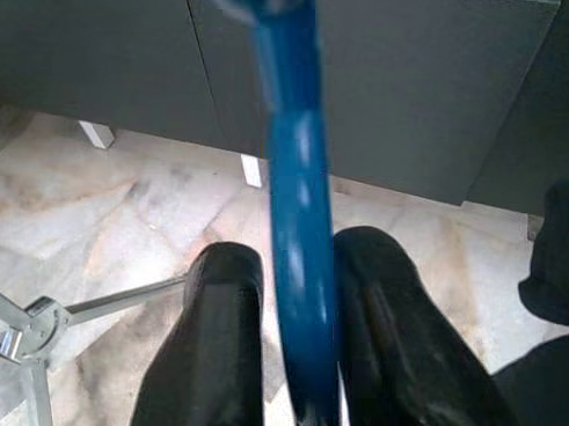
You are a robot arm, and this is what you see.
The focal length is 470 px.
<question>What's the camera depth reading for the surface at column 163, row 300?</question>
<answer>approximately 34.3 in</answer>
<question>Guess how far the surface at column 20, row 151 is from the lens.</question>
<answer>approximately 43.1 in</answer>
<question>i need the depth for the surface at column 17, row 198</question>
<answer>approximately 40.2 in</answer>
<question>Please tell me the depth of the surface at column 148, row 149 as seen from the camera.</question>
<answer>approximately 42.0 in</answer>
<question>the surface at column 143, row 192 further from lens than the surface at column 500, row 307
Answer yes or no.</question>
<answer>yes</answer>
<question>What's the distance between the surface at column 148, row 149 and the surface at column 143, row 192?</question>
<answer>approximately 4.6 in</answer>
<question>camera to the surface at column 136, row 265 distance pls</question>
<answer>approximately 36.0 in</answer>
